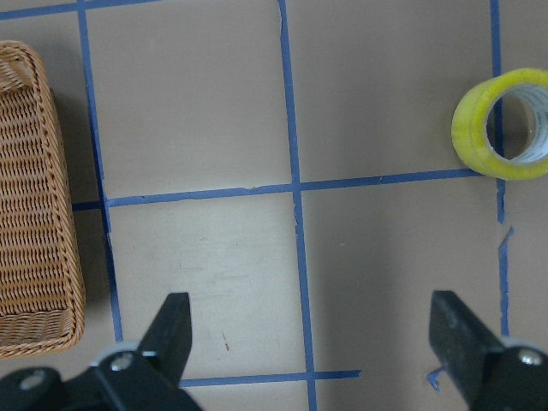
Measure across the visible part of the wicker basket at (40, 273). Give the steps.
Actual size ≈ 31.5 cm
Edge pixels: (42, 63), (42, 353)
Size in pixels = 353 − 63 = 290 px
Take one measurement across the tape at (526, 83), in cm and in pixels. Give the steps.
Actual size ≈ 10.4 cm
Edge pixels: (499, 76), (499, 177)
Size in pixels = 177 − 76 = 101 px
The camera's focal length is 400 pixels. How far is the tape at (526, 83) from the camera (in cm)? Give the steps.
Depth = focal length × actual size ÷ size in pixels = 400 × 10.4 ÷ 101 = 41.2 cm
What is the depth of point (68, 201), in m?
0.46
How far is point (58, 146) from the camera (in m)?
0.43
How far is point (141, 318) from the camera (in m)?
0.51
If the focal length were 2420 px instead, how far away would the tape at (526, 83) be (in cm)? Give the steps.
Depth = focal length × actual size ÷ size in pixels = 2420 × 10.4 ÷ 101 = 249.2 cm
